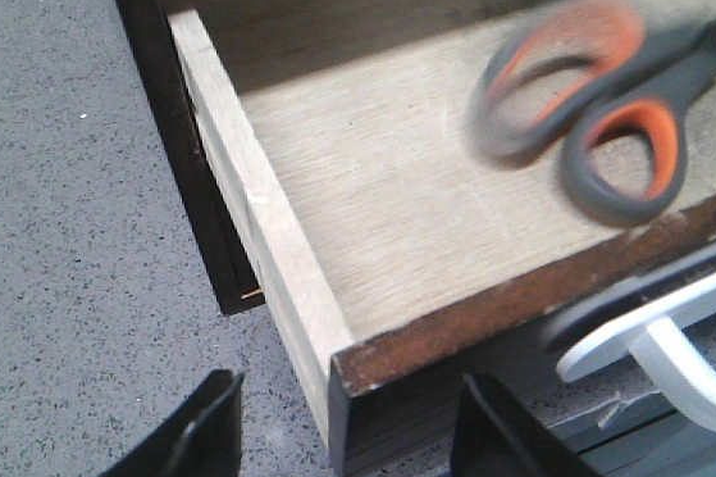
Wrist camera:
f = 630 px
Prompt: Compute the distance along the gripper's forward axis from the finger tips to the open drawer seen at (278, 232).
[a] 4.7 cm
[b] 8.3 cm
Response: a

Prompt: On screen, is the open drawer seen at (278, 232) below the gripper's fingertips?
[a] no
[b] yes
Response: a

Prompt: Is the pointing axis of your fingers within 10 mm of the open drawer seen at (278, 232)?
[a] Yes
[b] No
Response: b

